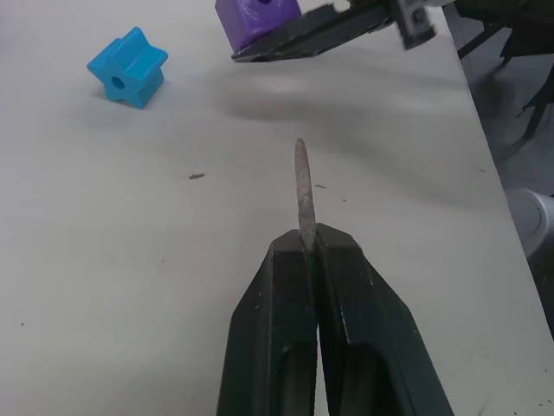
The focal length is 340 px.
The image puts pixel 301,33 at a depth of 15.7cm.
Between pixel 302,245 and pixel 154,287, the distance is 8.1cm.
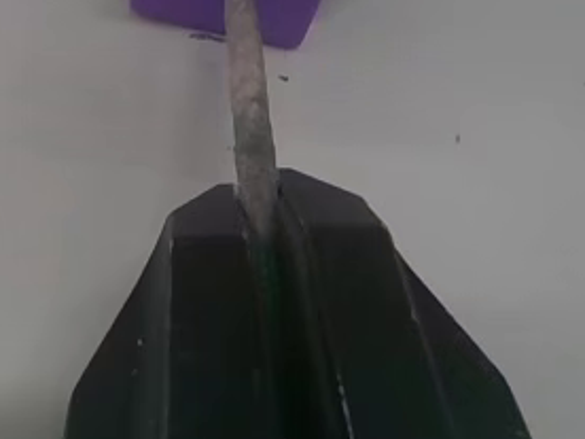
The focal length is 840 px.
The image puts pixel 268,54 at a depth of 13.5cm.
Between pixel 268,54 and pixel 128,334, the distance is 7.4cm.
